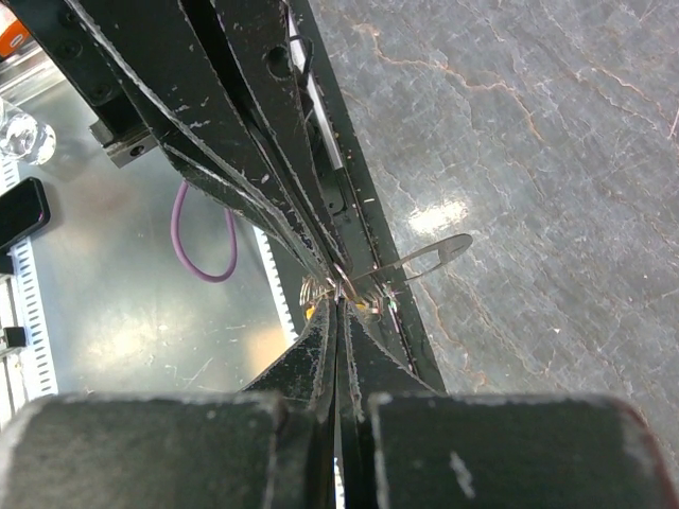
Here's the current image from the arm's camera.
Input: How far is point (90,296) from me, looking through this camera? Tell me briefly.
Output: About 616mm.
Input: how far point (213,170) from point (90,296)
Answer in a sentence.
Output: They're about 548mm apart.
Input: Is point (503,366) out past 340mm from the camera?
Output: yes
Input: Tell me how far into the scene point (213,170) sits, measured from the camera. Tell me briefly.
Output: Roughly 161mm from the viewpoint.
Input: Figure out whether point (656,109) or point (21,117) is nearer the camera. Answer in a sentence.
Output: It's point (656,109).
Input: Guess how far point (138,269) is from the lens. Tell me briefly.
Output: Maybe 600mm.
